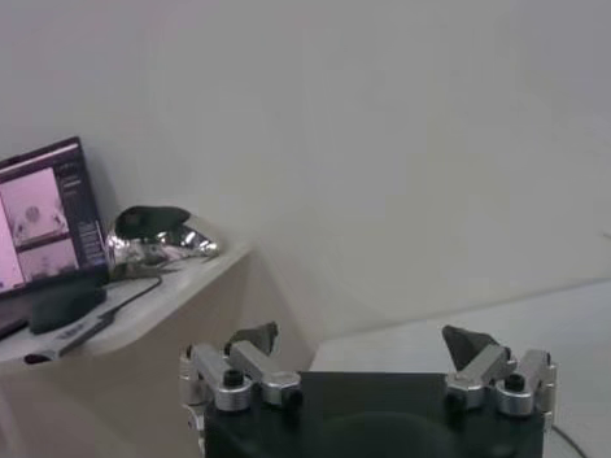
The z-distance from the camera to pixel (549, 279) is 651 millimeters.
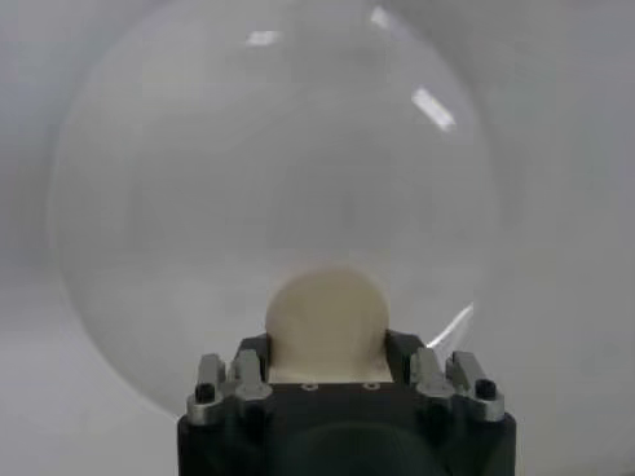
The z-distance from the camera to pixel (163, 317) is 295 millimeters.
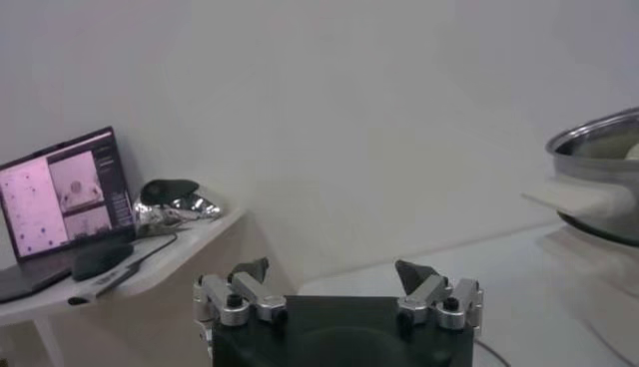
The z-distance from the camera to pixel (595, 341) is 366 millimeters.
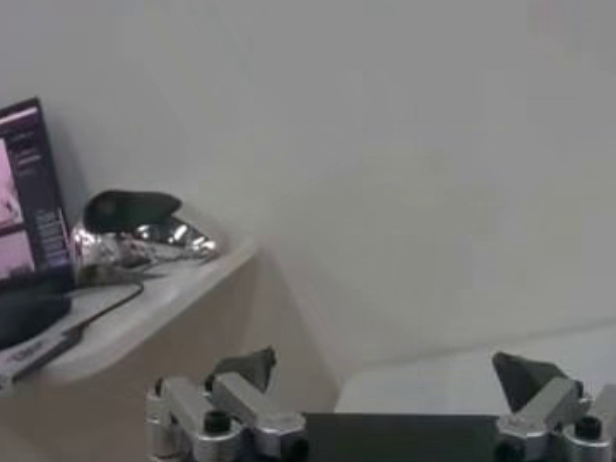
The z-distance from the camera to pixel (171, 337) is 834 millimeters.
